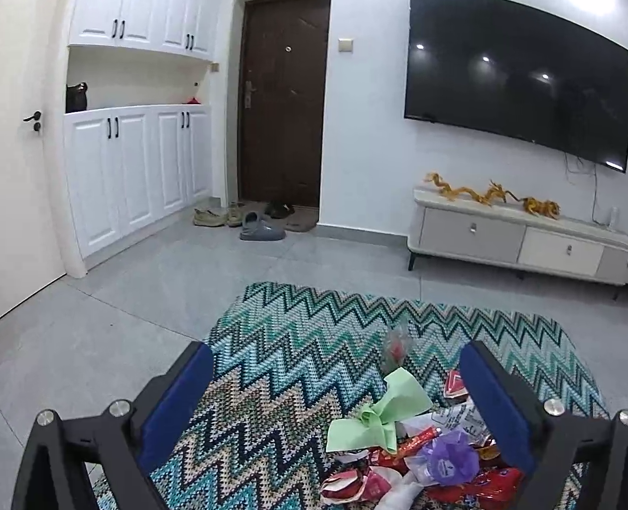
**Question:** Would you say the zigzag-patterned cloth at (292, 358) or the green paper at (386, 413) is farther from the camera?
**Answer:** The zigzag-patterned cloth is further.

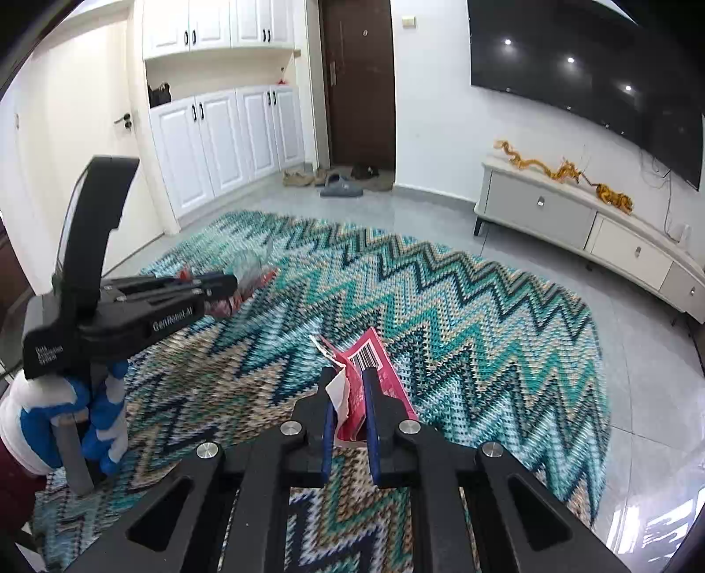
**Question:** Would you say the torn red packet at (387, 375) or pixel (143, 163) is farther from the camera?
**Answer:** Pixel (143, 163) is further.

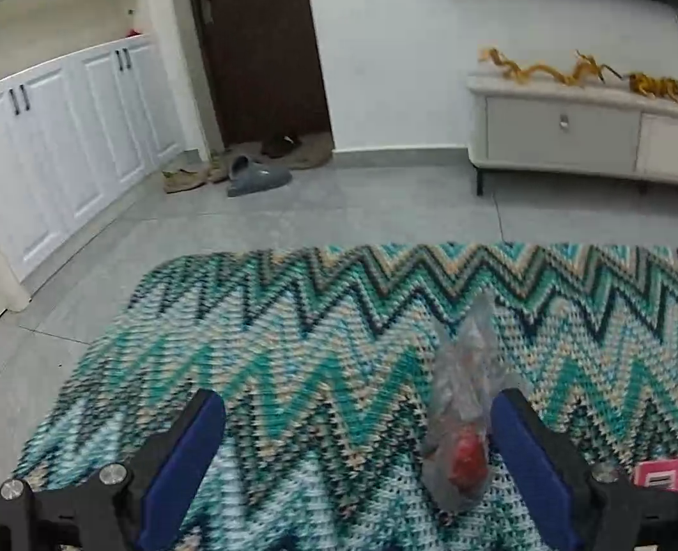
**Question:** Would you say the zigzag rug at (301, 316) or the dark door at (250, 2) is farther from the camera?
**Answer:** The dark door is further.

